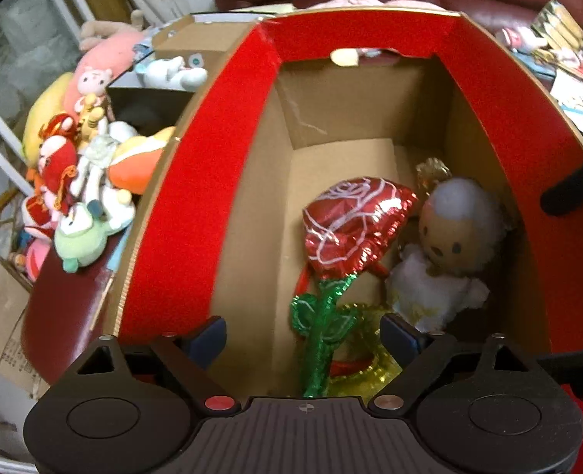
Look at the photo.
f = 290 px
Input: What's the camera depth reading for point (380,61)? No need to be exact.
Output: 32 cm
Input: Compute the depth of point (409,96) in camera coordinates. No need to be exact.
Output: 36 cm
Input: What depth would a depth sensor at the camera report for point (416,385)? No need to be exact.
Output: 6 cm
Input: What's the camera's distance to point (256,459)? No need to be exact.
Output: 4 cm
Input: When you look at this picture and think about how far things are from the camera, which would you say is nearer, point (477,300) or point (293,127)?
Output: point (477,300)
Input: Quick one: depth of point (373,26)? No need to be exact.
Output: 27 cm
